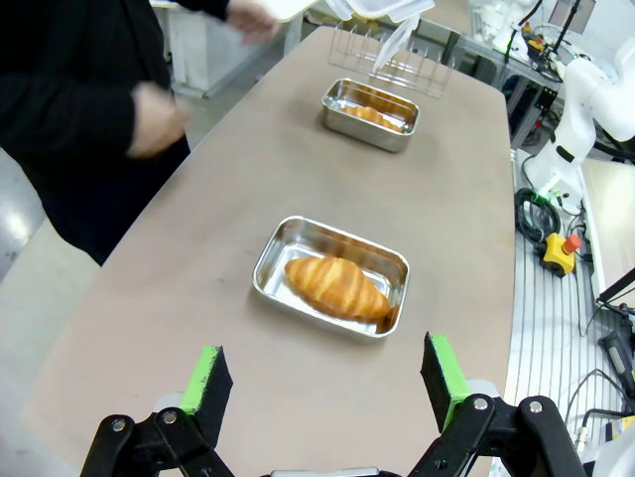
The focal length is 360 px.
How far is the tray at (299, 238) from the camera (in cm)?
46.6
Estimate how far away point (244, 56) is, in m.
2.250
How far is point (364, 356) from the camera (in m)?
0.447
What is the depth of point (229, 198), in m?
0.554
